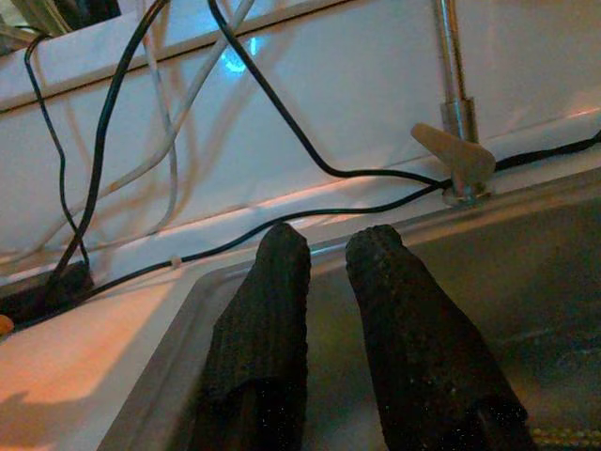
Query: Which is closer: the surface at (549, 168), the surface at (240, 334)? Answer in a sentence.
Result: Looking at the surface at (549, 168) and the surface at (240, 334), the camera sits closer to the surface at (240, 334).
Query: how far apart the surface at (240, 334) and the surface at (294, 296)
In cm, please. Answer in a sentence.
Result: Going straight from the surface at (240, 334) to the surface at (294, 296) covers 1.4cm.
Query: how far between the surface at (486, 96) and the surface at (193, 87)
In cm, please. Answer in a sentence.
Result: The surface at (486, 96) and the surface at (193, 87) sit about 28.1cm from each other.
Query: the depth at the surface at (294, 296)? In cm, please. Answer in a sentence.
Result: The z-distance from the camera to the surface at (294, 296) is 7.4cm.
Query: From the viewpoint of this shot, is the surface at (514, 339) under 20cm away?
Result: No
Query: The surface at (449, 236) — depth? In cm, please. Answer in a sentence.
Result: The surface at (449, 236) lies at roughly 31.2cm from the camera.
